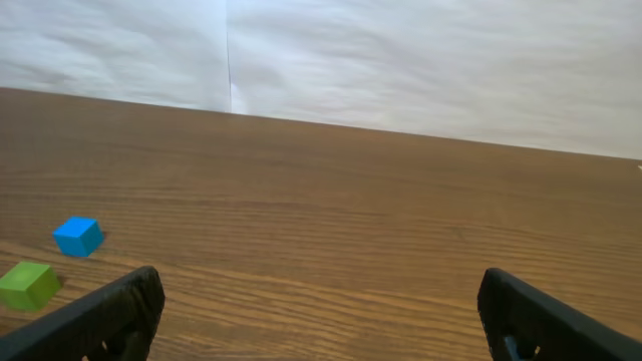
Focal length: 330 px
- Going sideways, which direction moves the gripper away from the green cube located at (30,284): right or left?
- Right
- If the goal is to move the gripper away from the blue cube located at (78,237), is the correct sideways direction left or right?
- Right
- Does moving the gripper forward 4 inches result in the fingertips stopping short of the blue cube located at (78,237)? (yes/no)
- Yes
